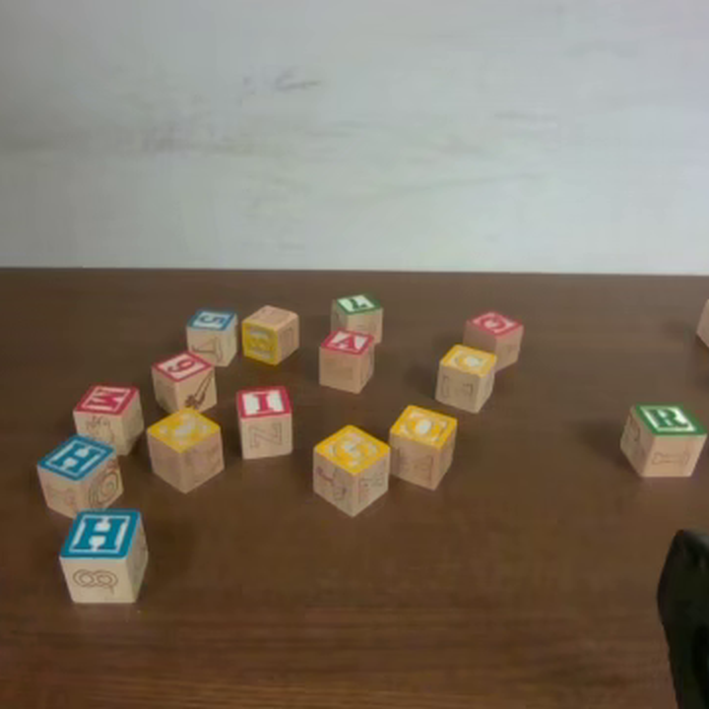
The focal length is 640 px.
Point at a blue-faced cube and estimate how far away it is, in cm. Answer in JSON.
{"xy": [79, 471], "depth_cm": 33.3}
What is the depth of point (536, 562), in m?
0.30
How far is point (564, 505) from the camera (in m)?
0.34
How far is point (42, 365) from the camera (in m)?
0.47
